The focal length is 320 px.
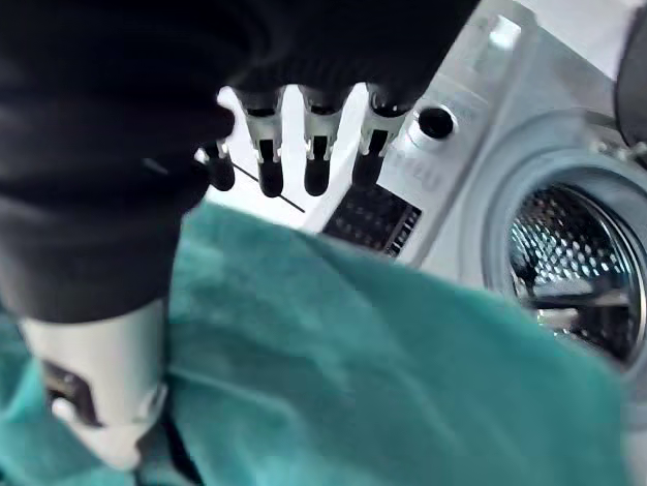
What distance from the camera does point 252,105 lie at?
142 millimetres

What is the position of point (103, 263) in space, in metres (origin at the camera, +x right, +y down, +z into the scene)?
(-0.044, 0.004, 0.064)

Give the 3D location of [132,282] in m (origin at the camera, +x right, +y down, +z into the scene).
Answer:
(-0.042, 0.009, 0.071)

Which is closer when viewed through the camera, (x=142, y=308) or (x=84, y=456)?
(x=142, y=308)

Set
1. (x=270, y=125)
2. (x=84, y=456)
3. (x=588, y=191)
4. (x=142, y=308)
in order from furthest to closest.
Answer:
(x=588, y=191) → (x=270, y=125) → (x=84, y=456) → (x=142, y=308)

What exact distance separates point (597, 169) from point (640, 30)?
179 mm

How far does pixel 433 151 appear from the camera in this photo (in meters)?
0.40

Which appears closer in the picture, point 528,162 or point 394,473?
point 394,473

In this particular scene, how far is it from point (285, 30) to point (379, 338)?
0.384ft

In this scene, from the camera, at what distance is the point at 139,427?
0.10m

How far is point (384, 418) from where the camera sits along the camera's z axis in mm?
126

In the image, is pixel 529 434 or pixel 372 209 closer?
pixel 529 434

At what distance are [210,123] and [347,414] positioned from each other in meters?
0.11

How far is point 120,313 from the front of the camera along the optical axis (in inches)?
2.91

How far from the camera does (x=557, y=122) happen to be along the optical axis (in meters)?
0.48

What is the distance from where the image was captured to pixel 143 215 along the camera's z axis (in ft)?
0.20

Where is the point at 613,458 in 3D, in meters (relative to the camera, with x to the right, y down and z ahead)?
(0.130, 0.097, 0.142)

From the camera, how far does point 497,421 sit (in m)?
0.14

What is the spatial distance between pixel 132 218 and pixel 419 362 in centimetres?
12.5

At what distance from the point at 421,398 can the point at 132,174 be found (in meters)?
0.13

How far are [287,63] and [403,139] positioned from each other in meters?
0.34

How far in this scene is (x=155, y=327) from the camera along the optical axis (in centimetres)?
8.4

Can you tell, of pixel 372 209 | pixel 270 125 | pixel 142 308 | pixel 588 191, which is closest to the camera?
pixel 142 308
